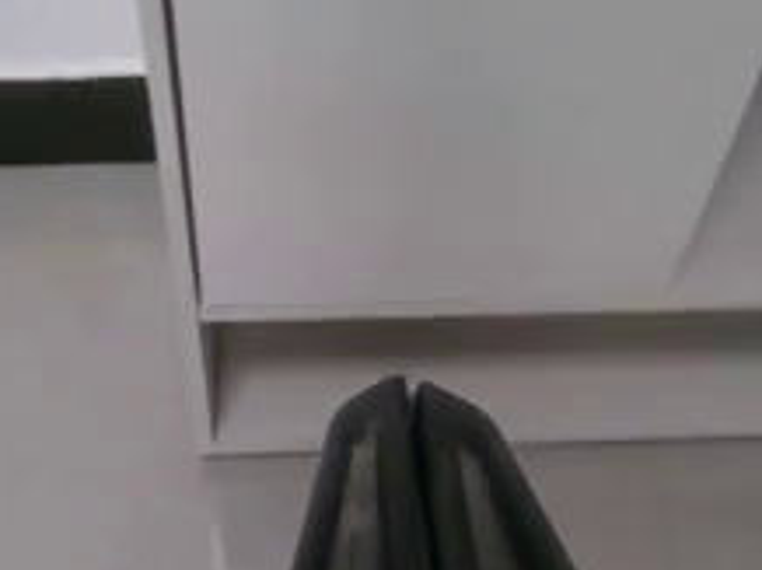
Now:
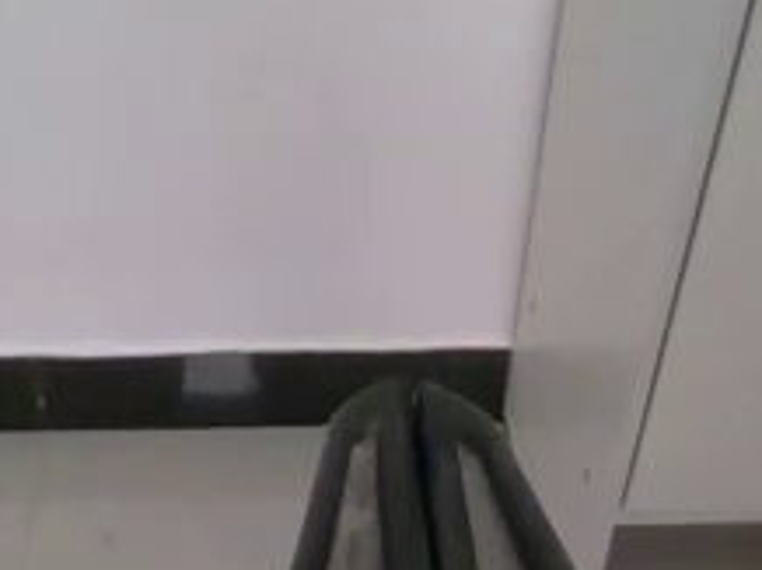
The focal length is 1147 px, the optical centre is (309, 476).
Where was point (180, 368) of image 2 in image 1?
out of view
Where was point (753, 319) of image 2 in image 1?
[281, 81]
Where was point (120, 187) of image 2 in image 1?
out of view
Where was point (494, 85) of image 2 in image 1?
out of view
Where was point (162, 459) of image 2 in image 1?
out of view
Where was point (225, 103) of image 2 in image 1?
out of view
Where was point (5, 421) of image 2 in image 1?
out of view
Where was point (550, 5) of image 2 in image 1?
out of view
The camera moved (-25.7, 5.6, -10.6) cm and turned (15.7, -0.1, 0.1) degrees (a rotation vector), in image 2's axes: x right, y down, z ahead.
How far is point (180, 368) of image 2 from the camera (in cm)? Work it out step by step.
In image 1: out of view, so can't triangulate
Estimated depth ~ 97.1 cm
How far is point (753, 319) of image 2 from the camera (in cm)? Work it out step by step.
In image 1: (281, 81)
Lens distortion: small
With the camera's turn undone = (281, 81) rotated by (-15.7, 0.1, -0.1) degrees = (284, 410)
Disparity in x = 284 - 753 = -469 px
Pixels from centre = 284 - 309 = -25 px
Depth = (focal length * move right - pixels from centre * move ahead) / disparity = (1147 * (-25.7) - (-25) * (-10.6)) / (-469) = (-29477.9 - 265) / (-469) = -29742.9 / (-469) = 63.4 cm
